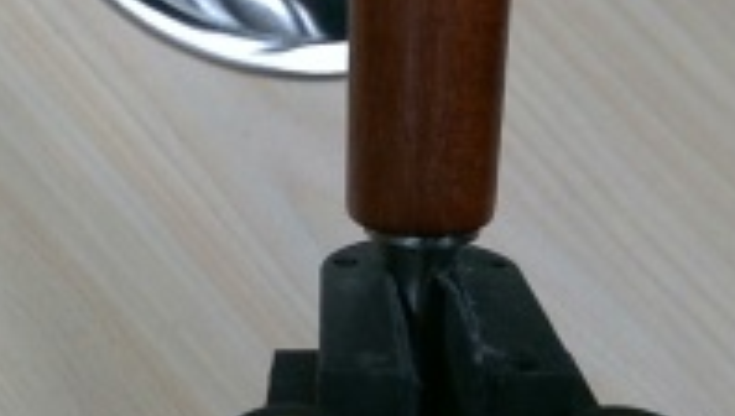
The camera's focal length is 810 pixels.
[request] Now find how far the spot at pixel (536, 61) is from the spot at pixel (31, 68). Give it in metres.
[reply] 0.137 m
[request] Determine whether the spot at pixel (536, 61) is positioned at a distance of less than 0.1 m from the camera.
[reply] no
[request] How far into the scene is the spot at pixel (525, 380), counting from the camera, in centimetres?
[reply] 7.3 cm
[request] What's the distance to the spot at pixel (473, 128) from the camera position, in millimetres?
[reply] 89 mm
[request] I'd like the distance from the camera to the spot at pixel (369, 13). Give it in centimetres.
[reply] 8.7 cm
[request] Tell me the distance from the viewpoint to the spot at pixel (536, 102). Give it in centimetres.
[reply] 23.0 cm
